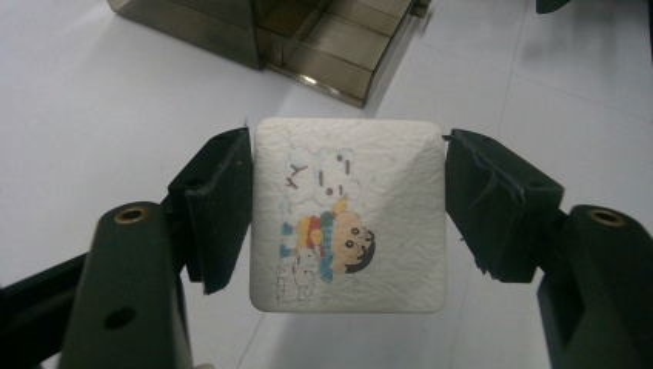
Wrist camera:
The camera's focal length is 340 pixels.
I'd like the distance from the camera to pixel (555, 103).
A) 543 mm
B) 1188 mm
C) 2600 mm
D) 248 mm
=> D)
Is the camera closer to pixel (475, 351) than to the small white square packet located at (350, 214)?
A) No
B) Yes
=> A)
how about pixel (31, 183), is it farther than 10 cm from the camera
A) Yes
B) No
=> A)
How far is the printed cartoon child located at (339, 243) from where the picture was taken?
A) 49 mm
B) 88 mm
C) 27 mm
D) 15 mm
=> B)
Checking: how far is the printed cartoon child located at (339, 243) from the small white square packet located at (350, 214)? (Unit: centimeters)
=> 0.8 cm
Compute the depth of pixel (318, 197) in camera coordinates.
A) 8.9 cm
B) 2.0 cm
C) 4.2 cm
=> A)
